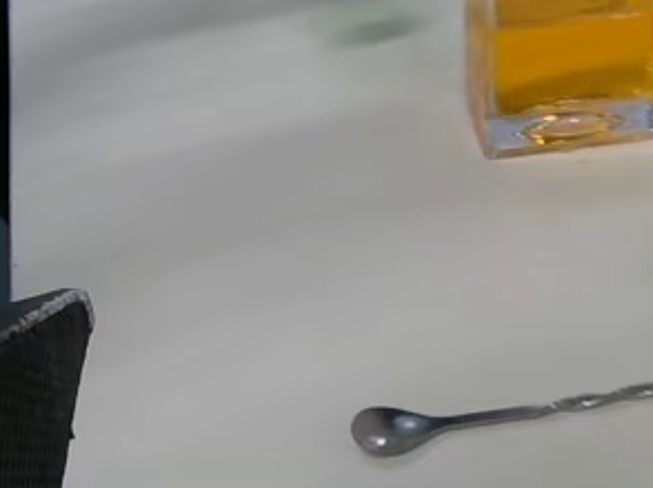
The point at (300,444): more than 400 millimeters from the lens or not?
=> nope
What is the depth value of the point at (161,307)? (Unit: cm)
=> 35.0 centimeters
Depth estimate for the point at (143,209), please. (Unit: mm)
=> 396 millimeters
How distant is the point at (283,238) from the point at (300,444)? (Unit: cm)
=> 10.5 centimeters
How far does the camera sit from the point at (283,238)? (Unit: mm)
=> 375 millimeters
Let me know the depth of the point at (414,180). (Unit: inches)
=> 15.6 inches
